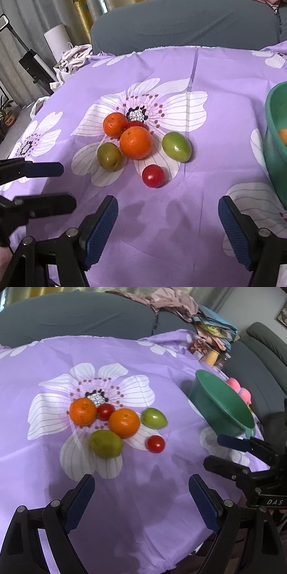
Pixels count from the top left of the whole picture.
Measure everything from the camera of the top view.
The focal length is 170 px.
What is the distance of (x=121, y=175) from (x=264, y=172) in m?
0.177

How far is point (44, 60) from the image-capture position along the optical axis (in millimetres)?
1254

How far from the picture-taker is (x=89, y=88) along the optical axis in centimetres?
44.3

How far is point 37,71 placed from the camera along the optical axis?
1.114 m

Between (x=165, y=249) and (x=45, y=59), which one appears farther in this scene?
(x=45, y=59)

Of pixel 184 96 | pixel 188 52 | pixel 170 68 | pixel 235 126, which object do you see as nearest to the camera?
pixel 235 126

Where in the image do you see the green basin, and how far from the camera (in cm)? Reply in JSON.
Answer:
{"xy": [279, 183], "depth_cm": 11.3}

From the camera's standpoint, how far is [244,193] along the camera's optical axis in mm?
130

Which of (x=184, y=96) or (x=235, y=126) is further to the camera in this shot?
(x=184, y=96)

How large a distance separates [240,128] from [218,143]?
35mm

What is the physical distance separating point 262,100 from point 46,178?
379 mm

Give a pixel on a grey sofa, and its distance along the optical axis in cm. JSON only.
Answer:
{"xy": [169, 20], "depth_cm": 48.6}

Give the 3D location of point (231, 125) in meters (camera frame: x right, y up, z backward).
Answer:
(0.113, 0.024, -0.197)

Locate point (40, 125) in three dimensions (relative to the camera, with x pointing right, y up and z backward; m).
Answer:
(-0.292, 0.055, -0.415)

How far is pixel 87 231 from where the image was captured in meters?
0.076

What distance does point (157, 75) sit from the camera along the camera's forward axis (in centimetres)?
36.8

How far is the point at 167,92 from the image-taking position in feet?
0.902

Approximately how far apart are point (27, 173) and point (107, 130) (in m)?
0.140

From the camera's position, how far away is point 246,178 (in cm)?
14.1
